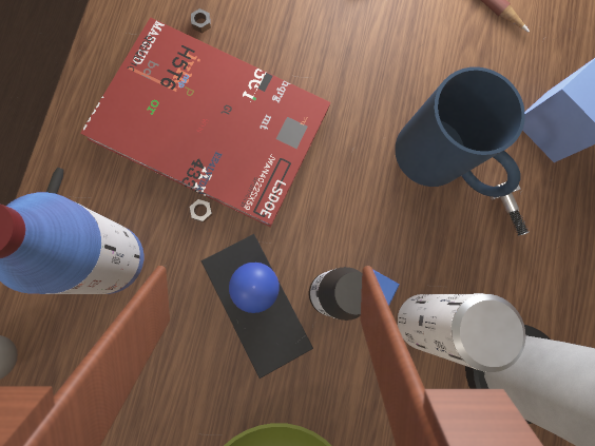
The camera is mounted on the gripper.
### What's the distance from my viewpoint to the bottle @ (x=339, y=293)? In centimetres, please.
32.5 centimeters

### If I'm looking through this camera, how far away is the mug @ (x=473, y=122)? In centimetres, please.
44.4 centimeters

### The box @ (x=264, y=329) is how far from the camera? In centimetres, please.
40.3 centimeters

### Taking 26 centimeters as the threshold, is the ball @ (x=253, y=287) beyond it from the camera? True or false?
true

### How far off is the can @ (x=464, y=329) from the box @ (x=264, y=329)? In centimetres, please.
17.1 centimeters

